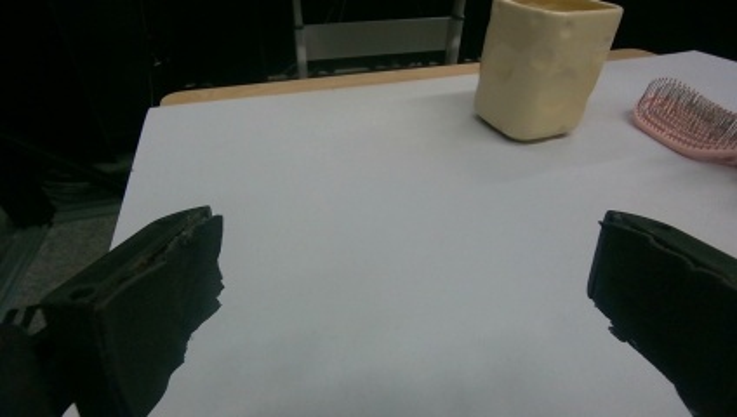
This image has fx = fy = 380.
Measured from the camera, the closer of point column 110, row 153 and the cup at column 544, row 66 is the cup at column 544, row 66.
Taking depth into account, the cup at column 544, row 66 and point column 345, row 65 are 196.6 centimetres apart.
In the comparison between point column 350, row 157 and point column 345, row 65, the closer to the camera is point column 350, row 157.
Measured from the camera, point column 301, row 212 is 26.3 centimetres away.
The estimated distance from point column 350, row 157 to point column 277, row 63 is 162.8 centimetres.
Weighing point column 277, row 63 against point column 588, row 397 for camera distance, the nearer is point column 588, row 397.
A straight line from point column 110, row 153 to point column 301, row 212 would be 136.3 centimetres long.
